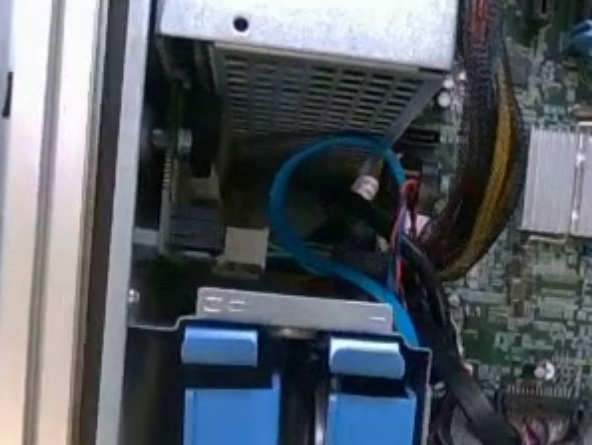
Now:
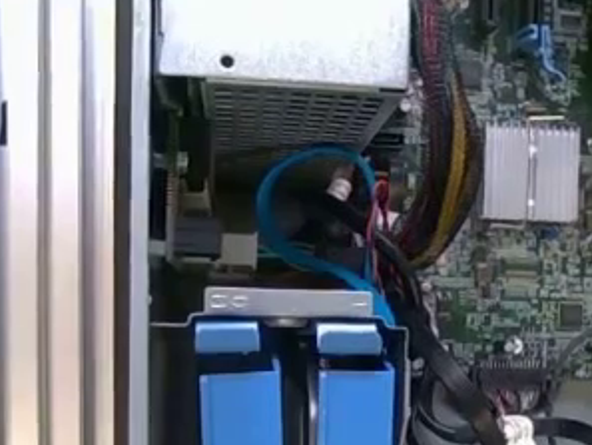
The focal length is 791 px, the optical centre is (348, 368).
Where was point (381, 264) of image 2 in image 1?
[406, 273]
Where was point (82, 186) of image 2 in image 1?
[88, 167]
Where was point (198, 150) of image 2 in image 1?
[205, 129]
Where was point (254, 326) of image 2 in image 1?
[252, 335]
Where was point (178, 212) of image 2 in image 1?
[178, 199]
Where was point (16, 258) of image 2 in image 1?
[12, 240]
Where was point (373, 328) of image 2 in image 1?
[395, 348]
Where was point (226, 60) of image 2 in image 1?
[239, 23]
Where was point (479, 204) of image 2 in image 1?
[518, 213]
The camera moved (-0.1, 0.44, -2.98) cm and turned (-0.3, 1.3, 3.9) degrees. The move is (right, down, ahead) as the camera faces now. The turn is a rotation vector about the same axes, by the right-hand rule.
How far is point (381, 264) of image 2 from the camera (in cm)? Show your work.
Match in image 1: (406, 273)
Lens distortion: small
Without the rotation = (406, 273) rotated by (0.3, -1.3, -3.9) degrees = (381, 266)
Shift in y = 266 - 264 = 2 px, too small to triangulate
Depth by eye: about 27.2 cm
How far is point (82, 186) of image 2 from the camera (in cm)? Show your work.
Match in image 1: (88, 167)
Lens distortion: small
Without the rotation = (88, 167) rotated by (0.3, -1.3, -3.9) degrees = (54, 180)
Shift in x = 54 - 82 = -28 px
Pixels from centre = 54 - 348 = -294 px
Depth = (focal length * move right - pixels from centre * move ahead) / shift = (791 * (-0.1) - (-294) * (-2.98)) / (-28) = (-79.1 - 876.12) / (-28) = -955.22 / (-28) = 34.1 cm
